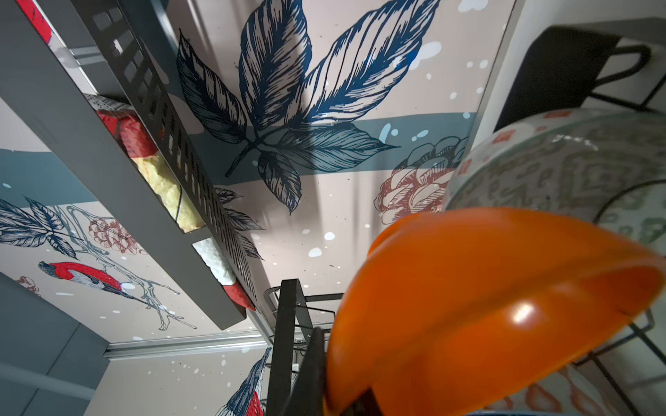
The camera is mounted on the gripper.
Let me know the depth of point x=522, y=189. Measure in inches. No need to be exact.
7 inches

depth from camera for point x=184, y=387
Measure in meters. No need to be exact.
0.69 meters

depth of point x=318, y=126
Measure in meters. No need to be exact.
0.34 meters

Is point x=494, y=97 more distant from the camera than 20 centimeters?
yes

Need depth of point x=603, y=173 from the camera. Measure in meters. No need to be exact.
0.14 meters

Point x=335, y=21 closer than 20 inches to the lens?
yes

